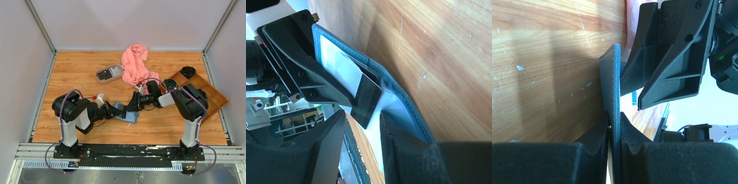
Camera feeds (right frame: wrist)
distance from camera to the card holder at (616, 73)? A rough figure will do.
4 in
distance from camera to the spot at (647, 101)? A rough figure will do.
6 in
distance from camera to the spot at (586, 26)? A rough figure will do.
6 in
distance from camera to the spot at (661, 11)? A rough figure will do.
8 in
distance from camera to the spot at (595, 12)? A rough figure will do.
6 in
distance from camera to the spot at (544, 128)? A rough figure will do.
4 in
